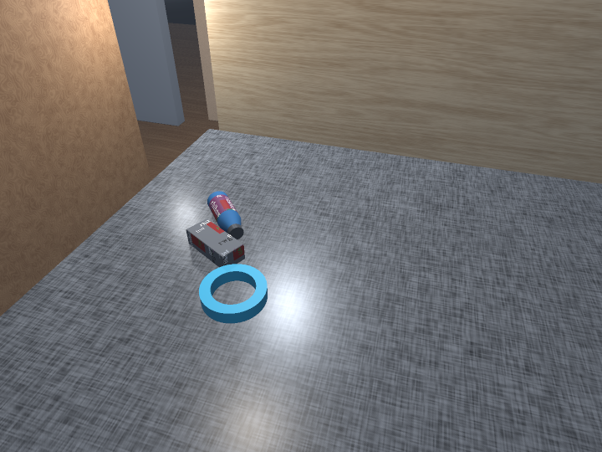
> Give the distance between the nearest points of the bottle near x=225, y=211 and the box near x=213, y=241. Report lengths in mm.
6
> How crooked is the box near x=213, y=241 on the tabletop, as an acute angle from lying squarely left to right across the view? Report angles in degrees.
43
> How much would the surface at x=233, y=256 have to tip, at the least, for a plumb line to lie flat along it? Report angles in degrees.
1
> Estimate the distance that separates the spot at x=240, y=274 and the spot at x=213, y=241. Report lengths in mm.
88
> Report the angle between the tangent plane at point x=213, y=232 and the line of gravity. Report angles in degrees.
90
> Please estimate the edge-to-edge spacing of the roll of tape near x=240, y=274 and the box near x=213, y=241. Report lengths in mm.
9
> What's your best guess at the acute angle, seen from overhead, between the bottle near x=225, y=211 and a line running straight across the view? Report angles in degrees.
64
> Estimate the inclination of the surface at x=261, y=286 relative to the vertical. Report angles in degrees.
90
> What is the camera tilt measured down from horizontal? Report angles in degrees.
38
